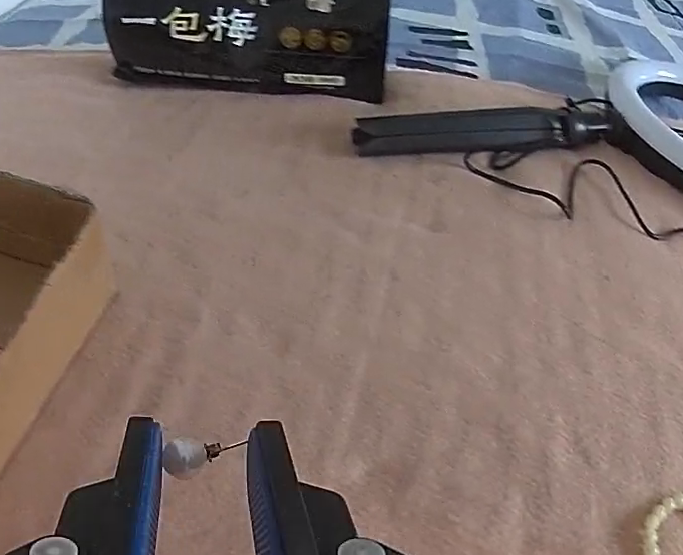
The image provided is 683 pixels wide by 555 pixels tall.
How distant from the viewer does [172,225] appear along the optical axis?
377 mm

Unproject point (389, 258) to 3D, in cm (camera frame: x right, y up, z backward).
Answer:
(2.9, 1.1, -36.7)

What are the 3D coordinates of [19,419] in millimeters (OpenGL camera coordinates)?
(-148, -68, -255)

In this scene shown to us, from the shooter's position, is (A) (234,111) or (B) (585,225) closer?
(B) (585,225)

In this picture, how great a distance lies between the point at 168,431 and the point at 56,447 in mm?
55

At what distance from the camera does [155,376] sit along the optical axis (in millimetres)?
298

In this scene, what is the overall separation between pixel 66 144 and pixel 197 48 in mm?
132

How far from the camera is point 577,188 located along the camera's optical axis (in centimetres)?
42.9

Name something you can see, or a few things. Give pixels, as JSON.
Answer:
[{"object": "pearl stud earring", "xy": [184, 457]}]

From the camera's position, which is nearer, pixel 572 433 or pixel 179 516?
pixel 179 516

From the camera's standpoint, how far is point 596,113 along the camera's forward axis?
47.1 centimetres

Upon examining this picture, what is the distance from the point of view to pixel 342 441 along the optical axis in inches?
11.11

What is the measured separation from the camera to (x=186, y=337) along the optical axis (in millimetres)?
317

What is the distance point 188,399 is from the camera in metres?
0.290

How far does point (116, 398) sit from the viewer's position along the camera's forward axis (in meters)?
0.286

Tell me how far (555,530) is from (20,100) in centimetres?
51.7

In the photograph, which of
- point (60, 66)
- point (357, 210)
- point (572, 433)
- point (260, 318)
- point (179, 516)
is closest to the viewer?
point (179, 516)

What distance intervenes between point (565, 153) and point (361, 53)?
6.99 inches
